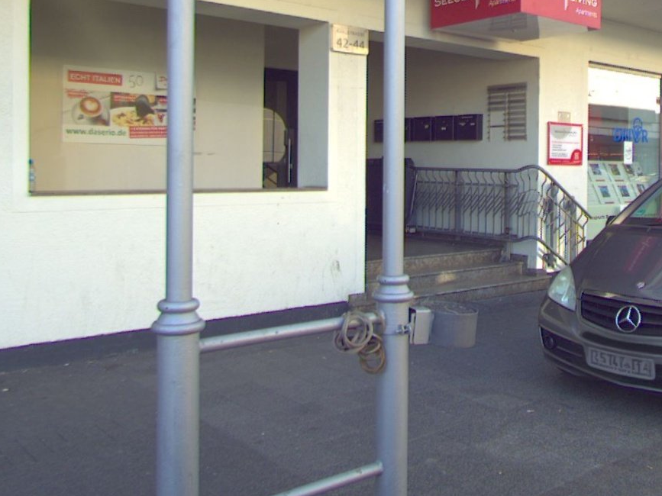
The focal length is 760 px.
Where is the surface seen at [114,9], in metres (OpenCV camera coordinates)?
(-2.17, -2.33, 7.80)

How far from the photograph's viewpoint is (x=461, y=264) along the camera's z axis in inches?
337

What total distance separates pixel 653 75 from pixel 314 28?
608cm

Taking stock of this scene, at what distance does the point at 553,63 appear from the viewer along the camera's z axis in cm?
875

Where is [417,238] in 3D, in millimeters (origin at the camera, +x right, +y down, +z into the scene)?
(1139, -115, 9857)

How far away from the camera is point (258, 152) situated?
29.1 ft

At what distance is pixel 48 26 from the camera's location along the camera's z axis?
748 cm

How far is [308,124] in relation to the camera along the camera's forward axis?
726cm

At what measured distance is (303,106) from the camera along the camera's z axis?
731 cm

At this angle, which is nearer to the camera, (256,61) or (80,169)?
(80,169)

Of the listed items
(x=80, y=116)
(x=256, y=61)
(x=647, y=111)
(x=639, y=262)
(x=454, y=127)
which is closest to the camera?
(x=639, y=262)

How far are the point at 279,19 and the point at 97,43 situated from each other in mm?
2010

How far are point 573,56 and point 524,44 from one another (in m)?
0.96

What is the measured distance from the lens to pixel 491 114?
30.7 feet

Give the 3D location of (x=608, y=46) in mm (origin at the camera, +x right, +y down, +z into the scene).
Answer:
(3612, -2514, 9353)

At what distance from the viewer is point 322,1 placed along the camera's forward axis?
6.84 metres

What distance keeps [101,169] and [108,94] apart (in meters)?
0.73

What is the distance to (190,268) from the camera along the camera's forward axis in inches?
250

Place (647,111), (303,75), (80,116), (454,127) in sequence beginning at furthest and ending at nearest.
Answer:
(647,111)
(454,127)
(80,116)
(303,75)

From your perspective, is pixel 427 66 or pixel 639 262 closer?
pixel 639 262

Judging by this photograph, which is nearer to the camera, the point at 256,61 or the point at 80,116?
the point at 80,116

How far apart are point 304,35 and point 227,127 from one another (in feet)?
5.51

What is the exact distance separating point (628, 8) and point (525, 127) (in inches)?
79.9
